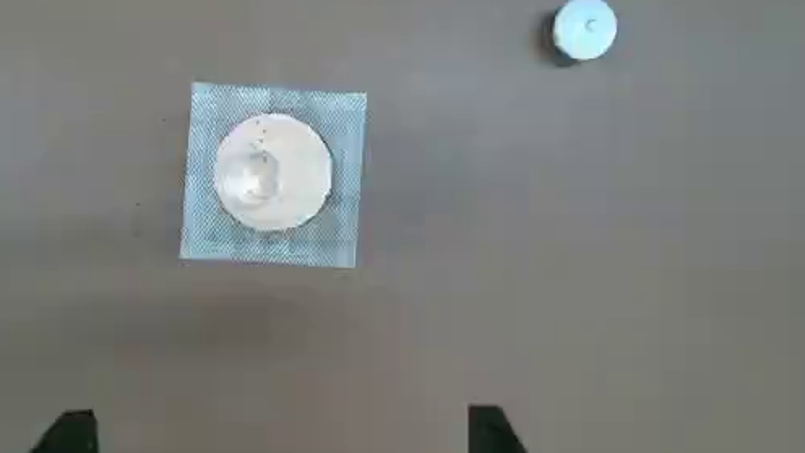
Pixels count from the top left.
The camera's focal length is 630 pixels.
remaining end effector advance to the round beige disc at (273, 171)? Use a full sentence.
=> The along-axis distance from the fingertips to the round beige disc at (273, 171) works out to 28.9cm.
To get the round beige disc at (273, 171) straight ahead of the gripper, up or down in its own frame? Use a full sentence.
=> In the tool frame, the vertical direction toward the round beige disc at (273, 171) is up.
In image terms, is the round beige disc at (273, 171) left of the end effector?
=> yes
